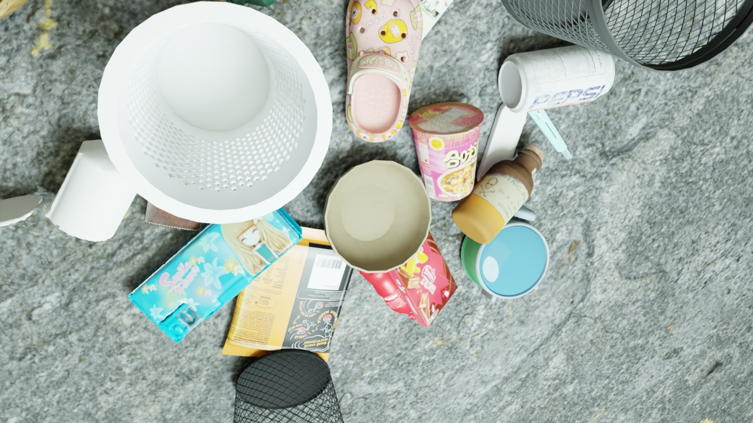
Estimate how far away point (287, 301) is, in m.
0.76
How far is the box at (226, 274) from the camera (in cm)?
70.2
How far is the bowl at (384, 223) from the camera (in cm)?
73.7
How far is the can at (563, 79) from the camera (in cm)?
72.7
